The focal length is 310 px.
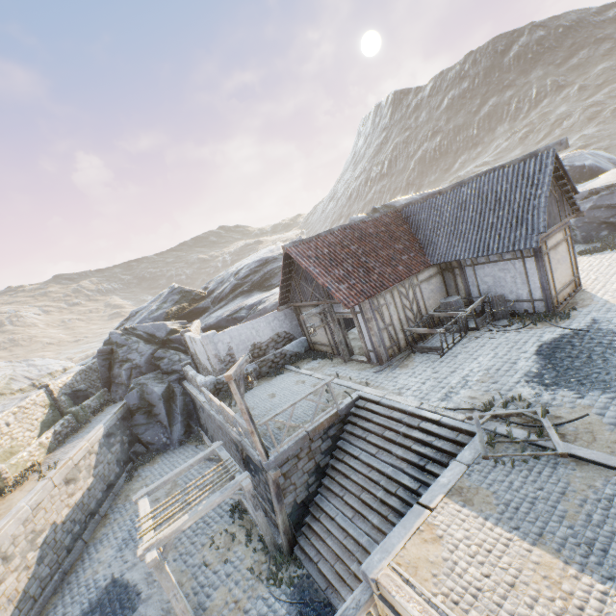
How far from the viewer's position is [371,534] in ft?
26.8

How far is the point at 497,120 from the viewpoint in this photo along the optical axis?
77312mm

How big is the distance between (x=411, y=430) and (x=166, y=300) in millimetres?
26707

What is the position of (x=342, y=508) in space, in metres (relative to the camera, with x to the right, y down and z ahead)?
(1.03, 6.04, 9.27)

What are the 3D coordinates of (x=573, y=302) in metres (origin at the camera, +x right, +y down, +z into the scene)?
(10.63, -0.21, 12.35)

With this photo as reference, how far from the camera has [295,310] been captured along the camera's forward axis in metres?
17.0

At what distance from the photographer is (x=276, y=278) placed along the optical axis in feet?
97.5

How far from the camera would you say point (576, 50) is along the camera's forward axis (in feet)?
235

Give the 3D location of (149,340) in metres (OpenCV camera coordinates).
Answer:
(-11.98, 2.44, 23.30)

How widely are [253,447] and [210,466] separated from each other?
8.25 metres

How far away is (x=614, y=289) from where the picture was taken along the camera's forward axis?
12227mm

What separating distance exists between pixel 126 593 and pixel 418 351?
13.6 meters

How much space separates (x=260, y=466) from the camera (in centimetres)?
970

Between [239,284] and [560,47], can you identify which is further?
[560,47]

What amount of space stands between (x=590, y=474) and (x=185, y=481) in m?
16.2

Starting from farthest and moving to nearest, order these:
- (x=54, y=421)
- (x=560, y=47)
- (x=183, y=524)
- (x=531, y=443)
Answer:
(x=560, y=47) → (x=54, y=421) → (x=183, y=524) → (x=531, y=443)

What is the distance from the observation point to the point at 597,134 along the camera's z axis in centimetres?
4588

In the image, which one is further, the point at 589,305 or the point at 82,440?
the point at 82,440

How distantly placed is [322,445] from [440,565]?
5.64m

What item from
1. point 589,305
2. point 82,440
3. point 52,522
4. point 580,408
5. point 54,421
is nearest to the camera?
point 580,408

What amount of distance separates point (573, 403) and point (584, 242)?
1755cm

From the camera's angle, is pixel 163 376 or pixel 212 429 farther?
pixel 163 376

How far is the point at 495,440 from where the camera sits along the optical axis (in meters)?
6.95
